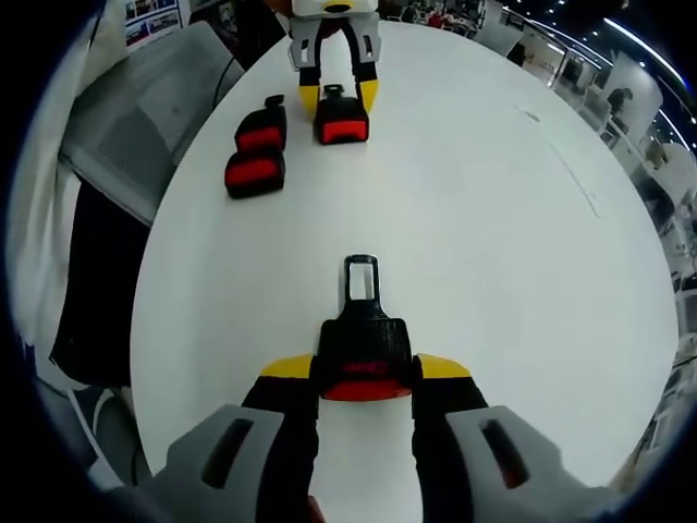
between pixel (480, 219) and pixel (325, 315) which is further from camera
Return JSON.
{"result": "pixel (480, 219)"}
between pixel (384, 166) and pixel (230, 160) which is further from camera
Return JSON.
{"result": "pixel (384, 166)"}
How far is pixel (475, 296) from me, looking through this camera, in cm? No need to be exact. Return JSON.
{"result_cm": 16}
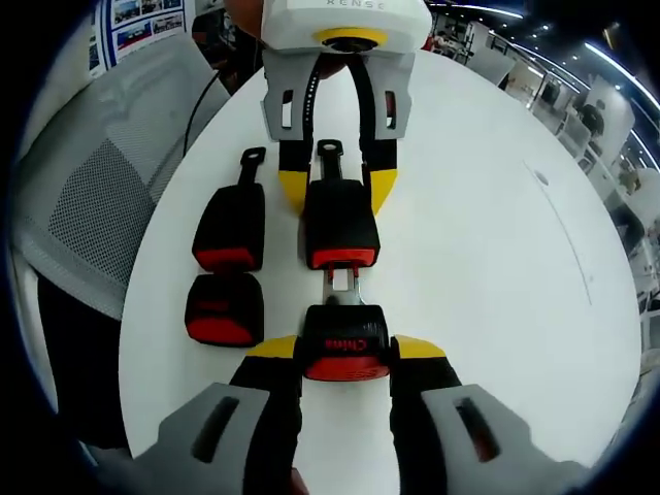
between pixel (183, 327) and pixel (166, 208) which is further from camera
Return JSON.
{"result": "pixel (166, 208)"}
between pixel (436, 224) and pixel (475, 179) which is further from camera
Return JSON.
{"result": "pixel (475, 179)"}
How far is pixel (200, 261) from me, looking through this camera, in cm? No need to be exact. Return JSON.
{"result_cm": 13}
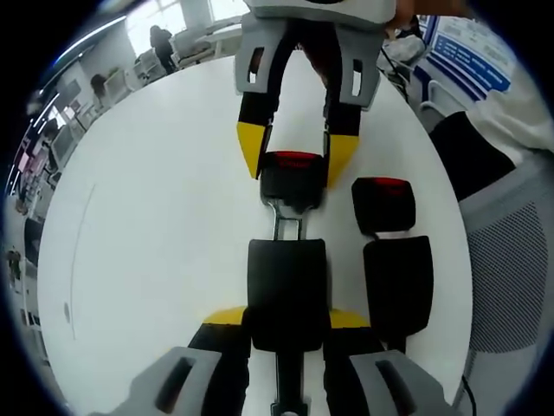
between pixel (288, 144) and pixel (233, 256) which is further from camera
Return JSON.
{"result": "pixel (288, 144)"}
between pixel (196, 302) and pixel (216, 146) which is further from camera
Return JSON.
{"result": "pixel (216, 146)"}
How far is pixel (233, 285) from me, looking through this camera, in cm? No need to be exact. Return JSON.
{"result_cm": 13}
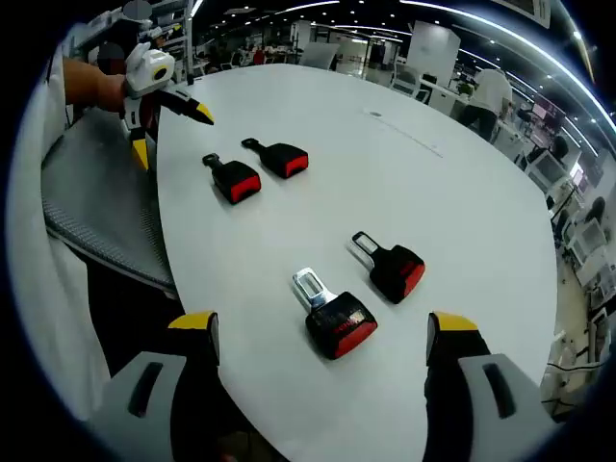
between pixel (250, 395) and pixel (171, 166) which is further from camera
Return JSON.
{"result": "pixel (171, 166)"}
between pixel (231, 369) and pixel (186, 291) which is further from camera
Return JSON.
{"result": "pixel (186, 291)"}
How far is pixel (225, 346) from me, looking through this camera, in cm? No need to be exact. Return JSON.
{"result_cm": 16}
